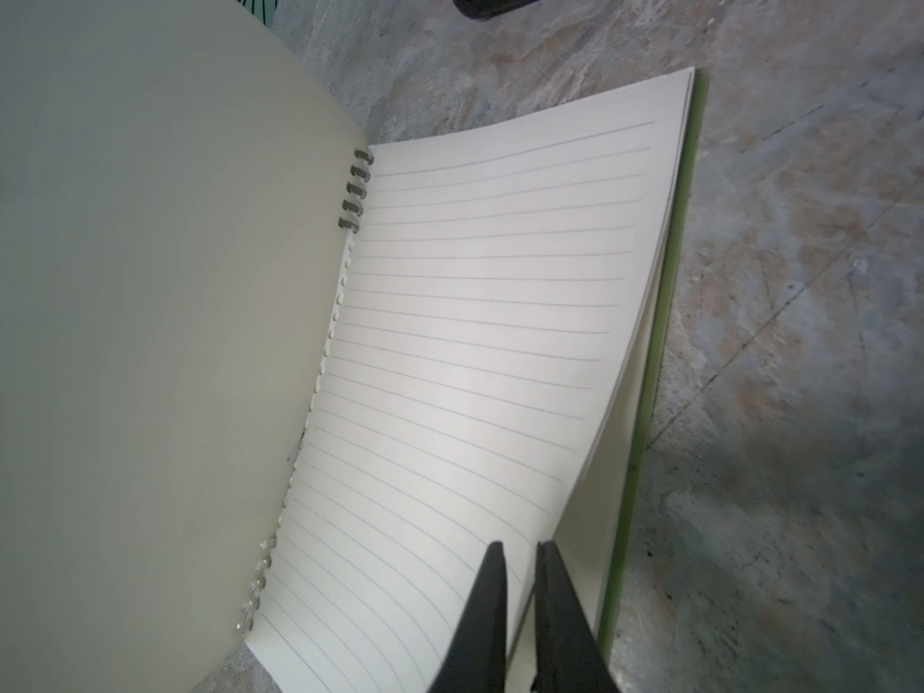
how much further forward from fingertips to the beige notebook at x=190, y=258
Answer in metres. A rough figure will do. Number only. 0.08
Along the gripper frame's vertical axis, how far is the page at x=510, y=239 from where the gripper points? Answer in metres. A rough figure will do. up by 0.05
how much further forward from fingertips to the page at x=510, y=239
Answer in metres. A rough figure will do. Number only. 0.10
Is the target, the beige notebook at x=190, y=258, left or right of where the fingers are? left
